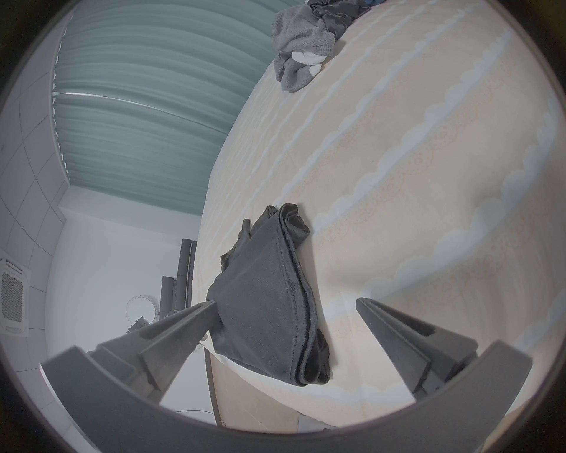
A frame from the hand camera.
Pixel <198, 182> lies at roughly 192.9 cm from the camera.
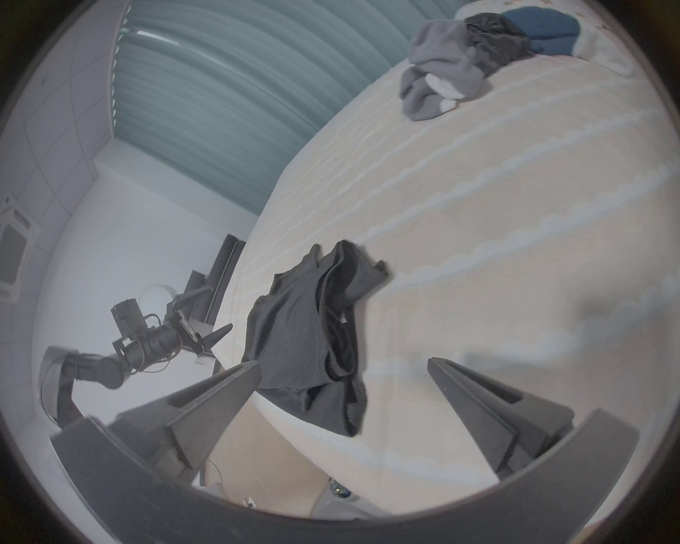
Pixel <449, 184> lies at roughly 16.5 cm from the camera.
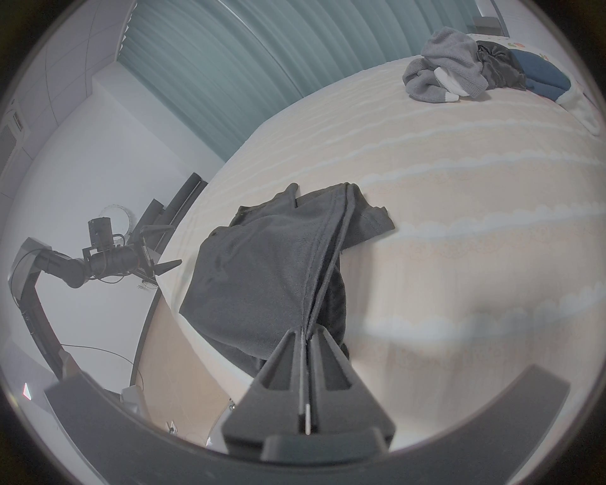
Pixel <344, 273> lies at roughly 13.9 cm from the camera.
